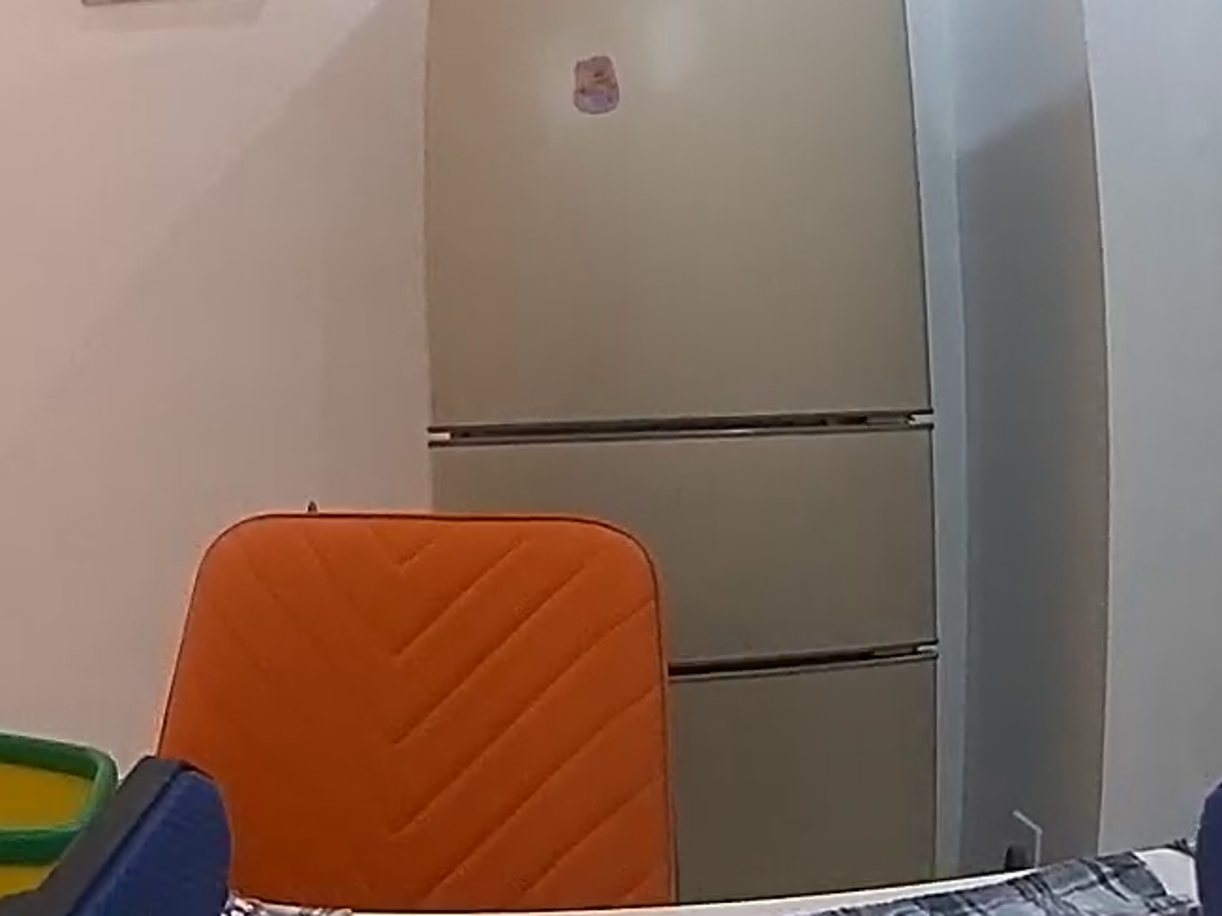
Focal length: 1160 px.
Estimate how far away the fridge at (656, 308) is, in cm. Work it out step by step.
Actual size ~ 51.2 cm
Edges: (429, 314), (924, 303)
Apparent size = sqrt((924 - 429)**2 + (314 - 303)**2) = 495 px
Distance = focal length * actual size / apparent size = 1160 * 51.2 / 495 = 120.0 cm
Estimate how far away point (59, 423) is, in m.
1.533
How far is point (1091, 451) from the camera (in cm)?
136.4
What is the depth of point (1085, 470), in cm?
137.5
